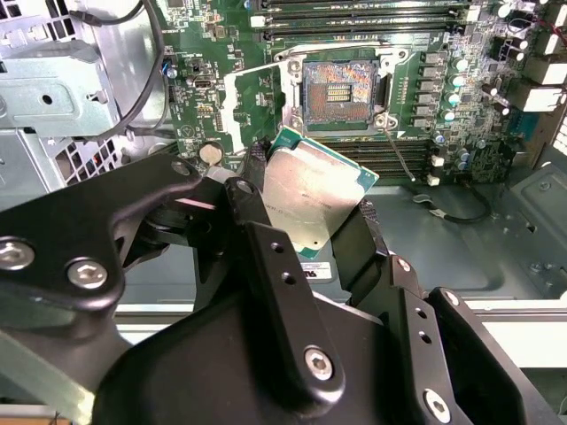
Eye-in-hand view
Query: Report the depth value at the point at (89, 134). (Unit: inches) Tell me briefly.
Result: The depth is 8.9 inches.
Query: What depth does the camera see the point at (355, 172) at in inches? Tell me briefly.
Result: Depth: 5.7 inches.
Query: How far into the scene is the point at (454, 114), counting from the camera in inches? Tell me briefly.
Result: I'd estimate 11.4 inches.
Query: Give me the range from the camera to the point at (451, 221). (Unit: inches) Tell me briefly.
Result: I'd say 11.7 inches.
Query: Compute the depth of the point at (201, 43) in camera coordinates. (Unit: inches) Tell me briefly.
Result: That's 10.6 inches.
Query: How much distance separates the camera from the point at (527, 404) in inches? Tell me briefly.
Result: Roughly 3.2 inches from the viewpoint.
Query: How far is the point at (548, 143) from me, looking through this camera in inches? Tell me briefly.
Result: I'd estimate 10.7 inches.
